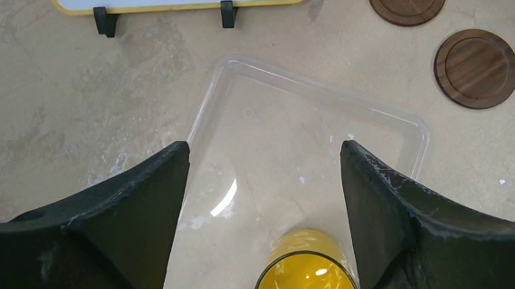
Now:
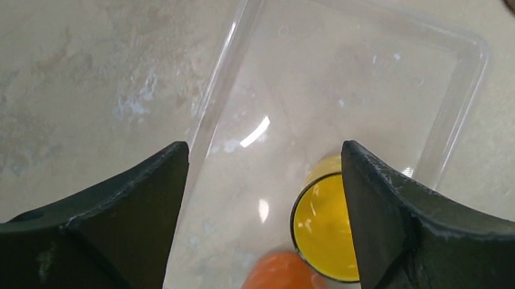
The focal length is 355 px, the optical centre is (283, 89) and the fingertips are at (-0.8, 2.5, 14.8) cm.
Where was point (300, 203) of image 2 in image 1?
[263, 280]
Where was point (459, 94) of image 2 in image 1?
[407, 171]
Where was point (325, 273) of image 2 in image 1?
out of view
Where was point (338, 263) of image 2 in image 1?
out of view
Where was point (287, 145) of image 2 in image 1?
[252, 221]
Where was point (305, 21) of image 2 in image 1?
[268, 104]
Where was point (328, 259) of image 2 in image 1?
out of view
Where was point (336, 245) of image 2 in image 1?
out of view
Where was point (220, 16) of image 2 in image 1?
[190, 99]
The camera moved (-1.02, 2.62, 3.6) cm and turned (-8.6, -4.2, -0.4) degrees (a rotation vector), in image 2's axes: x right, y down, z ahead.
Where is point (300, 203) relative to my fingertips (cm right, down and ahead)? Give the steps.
Match in image 1: (263, 280)
Lens distortion: too large to triangulate
Depth: about 27.6 cm
Right of the camera = (x - centre x) * depth / focal length = (300 - 283) * 27.6 / 355 = 1.3 cm
Down from the camera = (y - centre y) * depth / focal length = (203 - 89) * 27.6 / 355 = 8.9 cm
Offset = (right, down, depth) - fingertips = (1.3, 8.9, 27.6) - (-0.8, 2.5, 14.8) = (2.1, 6.4, 12.8) cm
Between the fingers? no
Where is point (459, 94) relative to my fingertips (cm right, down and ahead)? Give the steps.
Match in image 1: (407, 171)
Lens distortion: small
Without the rotation = (407, 171) rotated by (8.6, 4.2, 0.4) degrees = (433, 119)
Parallax in x = 433 - 459 = -26 px
Pixels from centre = 433 - 283 = 150 px
Depth = (focal length * move right - pixels from centre * move ahead) / parallax = (355 * (-1.02) - 150 * 3.6) / (-26) = (-362.1 - 540) / (-26) = -902.1 / (-26) = 34.7 cm
Right of the camera = (x - centre x) * depth / focal length = (459 - 283) * 34.7 / 355 = 17.2 cm
Down from the camera = (y - centre y) * depth / focal length = (94 - 89) * 34.7 / 355 = 0.5 cm
Offset = (right, down, depth) - fingertips = (17.2, 0.5, 34.7) - (-0.8, 2.5, 14.8) = (18.0, -2.0, 19.9) cm
Between the fingers? no
